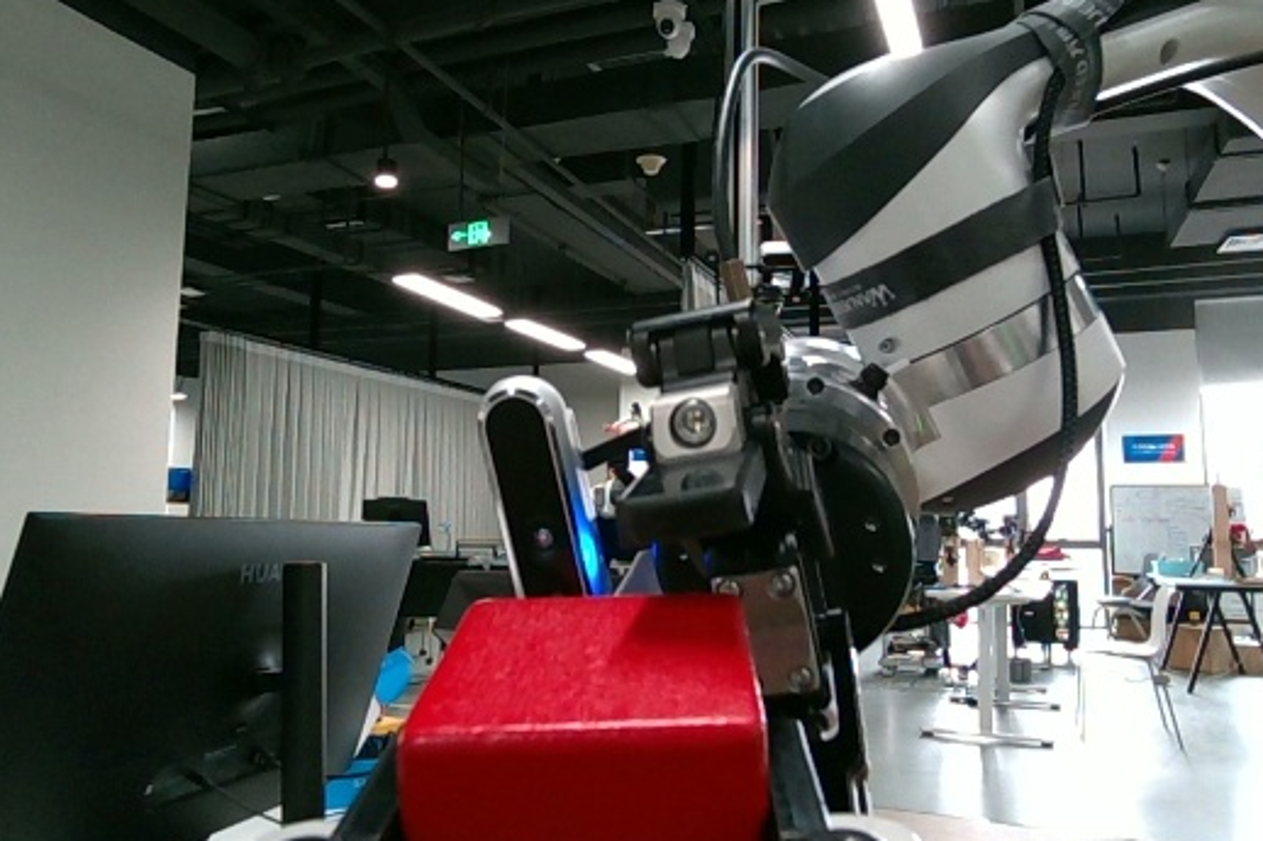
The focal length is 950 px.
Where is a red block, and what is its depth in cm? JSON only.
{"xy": [586, 737], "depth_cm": 11.9}
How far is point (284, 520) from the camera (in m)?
0.957
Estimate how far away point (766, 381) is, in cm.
19.8
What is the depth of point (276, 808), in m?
1.063
